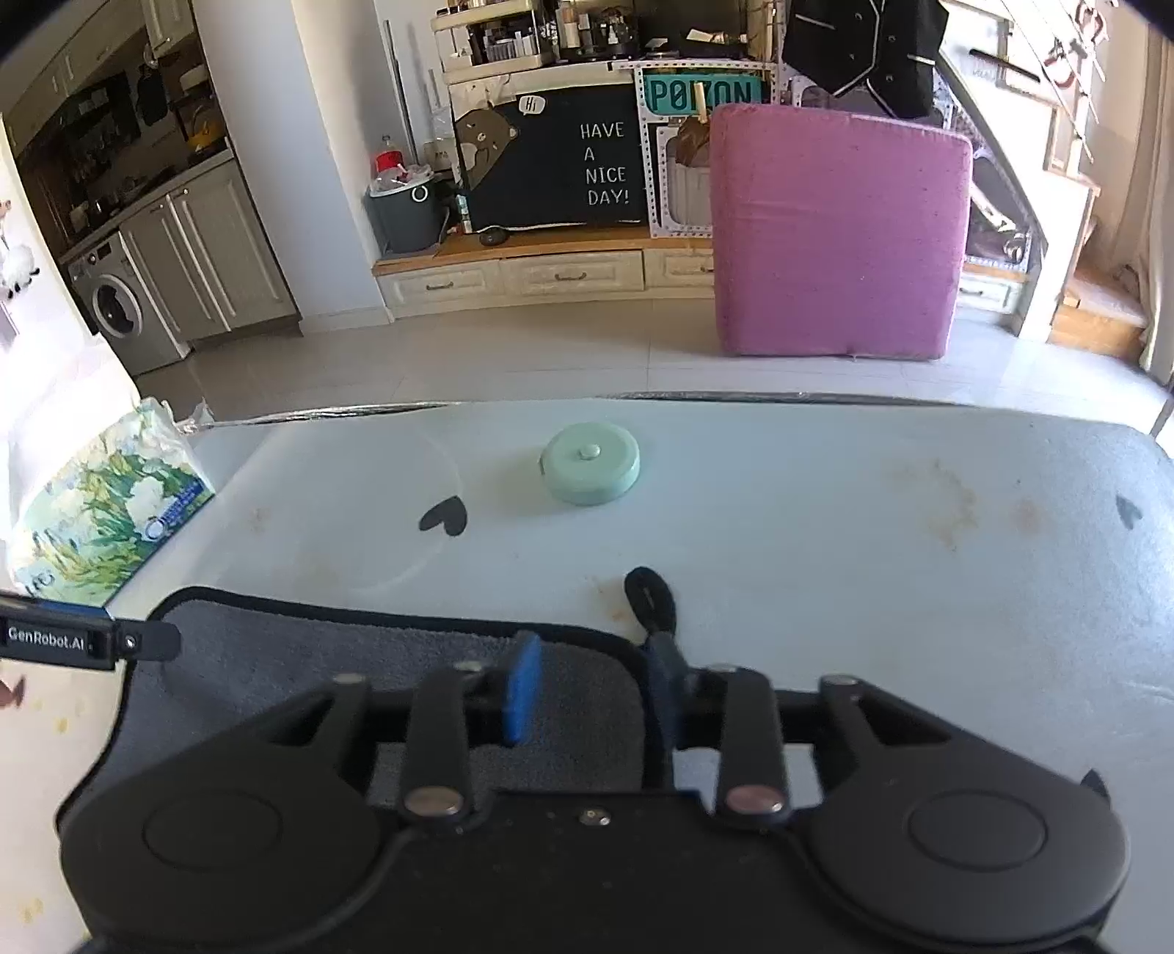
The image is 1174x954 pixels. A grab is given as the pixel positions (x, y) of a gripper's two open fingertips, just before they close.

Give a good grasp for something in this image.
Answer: [[523, 478], [659, 454]]

